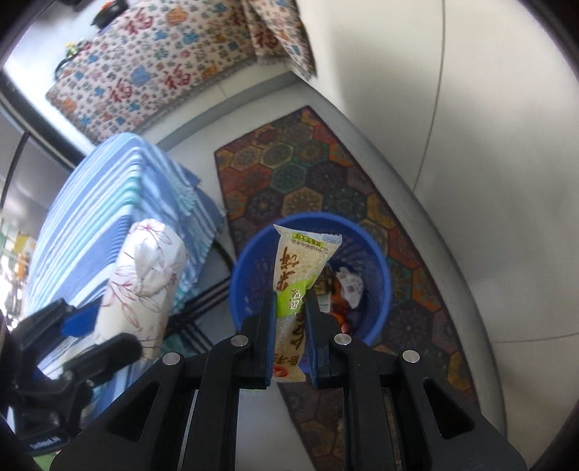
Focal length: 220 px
the spot at pixel (247, 325) vs the spot at pixel (281, 318), which is further away
A) the spot at pixel (247, 325)
B) the spot at pixel (281, 318)
B
Assess if the spot at pixel (246, 122) is at a larger distance from the camera than the spot at pixel (336, 169).
A) No
B) Yes
B
Find the distance between the spot at pixel (418, 294) and the spot at pixel (247, 325).
A) 281.0 centimetres
B) 53.5 centimetres
C) 93.0 centimetres
D) 161.7 centimetres
B
Need depth of the spot at pixel (418, 294) from the camera.
A) 48.4 centimetres
B) 23.5 centimetres
A
which one is more distant the spot at pixel (377, 145) or the spot at pixel (418, 148)
A) the spot at pixel (418, 148)
B) the spot at pixel (377, 145)
B
